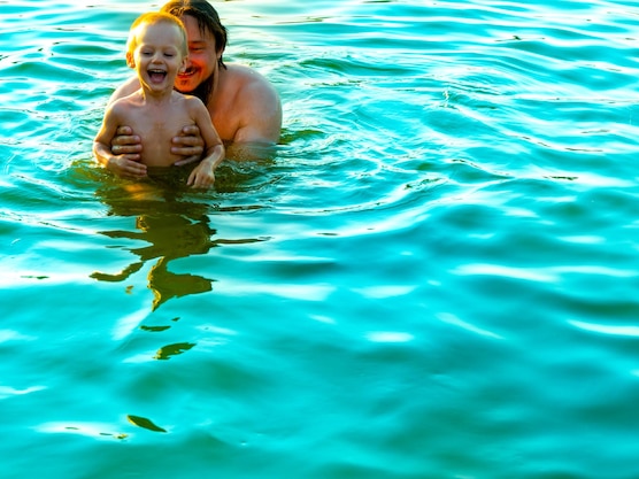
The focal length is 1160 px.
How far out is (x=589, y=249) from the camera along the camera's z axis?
651 cm

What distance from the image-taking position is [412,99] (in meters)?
9.20

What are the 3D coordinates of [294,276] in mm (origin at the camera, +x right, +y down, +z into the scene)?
(-129, 191, 6031)

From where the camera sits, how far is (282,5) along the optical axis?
1271 cm

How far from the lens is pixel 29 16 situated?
11970 mm

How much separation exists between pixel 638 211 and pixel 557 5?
20.6 ft

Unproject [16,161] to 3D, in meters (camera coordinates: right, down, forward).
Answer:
(-2.01, -0.52, 7.70)

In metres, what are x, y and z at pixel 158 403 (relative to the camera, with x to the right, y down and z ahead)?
(-0.66, 0.68, 4.77)

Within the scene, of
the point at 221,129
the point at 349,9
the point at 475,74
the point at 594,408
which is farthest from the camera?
the point at 349,9

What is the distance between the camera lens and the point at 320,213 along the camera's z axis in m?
6.90

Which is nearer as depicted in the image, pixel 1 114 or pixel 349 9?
pixel 1 114

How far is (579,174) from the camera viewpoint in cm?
767

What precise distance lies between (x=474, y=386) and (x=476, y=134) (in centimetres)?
368

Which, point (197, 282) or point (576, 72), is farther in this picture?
point (576, 72)

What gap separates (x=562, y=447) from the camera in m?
4.52

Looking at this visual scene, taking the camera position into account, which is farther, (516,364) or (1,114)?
(1,114)

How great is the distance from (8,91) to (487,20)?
5.19 m

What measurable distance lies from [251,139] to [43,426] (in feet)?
12.1

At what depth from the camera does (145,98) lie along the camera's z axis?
7377mm

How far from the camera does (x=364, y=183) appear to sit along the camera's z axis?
738 centimetres

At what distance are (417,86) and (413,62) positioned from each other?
0.83 m

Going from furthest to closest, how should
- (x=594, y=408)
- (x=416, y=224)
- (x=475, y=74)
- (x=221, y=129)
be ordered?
(x=475, y=74) → (x=221, y=129) → (x=416, y=224) → (x=594, y=408)

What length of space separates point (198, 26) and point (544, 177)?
2.51 metres
